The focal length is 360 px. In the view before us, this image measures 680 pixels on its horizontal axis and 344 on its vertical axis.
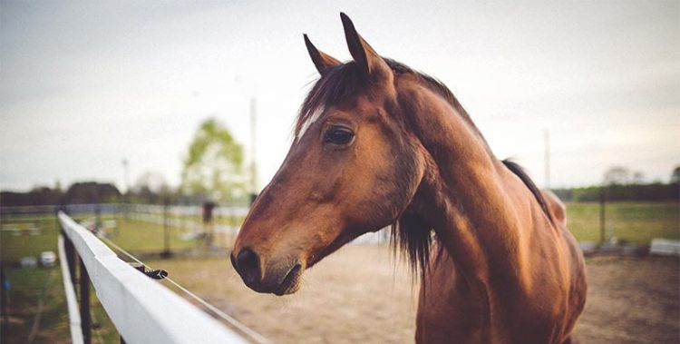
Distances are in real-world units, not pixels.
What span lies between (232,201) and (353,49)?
30.2 metres

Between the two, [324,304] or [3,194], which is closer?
[324,304]

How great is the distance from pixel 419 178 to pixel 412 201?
16 centimetres

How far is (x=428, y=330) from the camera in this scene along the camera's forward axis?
2180 mm

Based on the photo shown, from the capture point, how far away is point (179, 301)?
2.41ft

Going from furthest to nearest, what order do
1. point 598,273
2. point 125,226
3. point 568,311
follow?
point 125,226 > point 598,273 > point 568,311

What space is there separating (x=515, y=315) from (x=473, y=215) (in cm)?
65

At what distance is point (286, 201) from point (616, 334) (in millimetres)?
6527

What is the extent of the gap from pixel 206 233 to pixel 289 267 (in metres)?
16.6

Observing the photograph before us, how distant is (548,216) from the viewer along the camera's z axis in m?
2.50

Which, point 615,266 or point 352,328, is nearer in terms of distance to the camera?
point 352,328

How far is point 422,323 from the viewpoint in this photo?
2324 mm

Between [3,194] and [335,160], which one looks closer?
[335,160]

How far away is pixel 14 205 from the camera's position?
2356 centimetres

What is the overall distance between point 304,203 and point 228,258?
502 inches

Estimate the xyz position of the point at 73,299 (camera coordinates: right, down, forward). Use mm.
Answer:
(-2816, 1353, 3832)

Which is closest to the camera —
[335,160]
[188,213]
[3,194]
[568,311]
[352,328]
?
[335,160]

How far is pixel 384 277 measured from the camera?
1002cm

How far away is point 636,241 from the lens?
48.1 ft

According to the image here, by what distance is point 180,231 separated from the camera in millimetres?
22031

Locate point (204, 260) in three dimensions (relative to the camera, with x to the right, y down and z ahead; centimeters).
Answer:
(-479, 311, 1280)

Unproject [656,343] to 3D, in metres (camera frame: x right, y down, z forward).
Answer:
(4.51, 2.44, 5.16)

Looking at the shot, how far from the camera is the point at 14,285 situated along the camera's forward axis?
8.05m
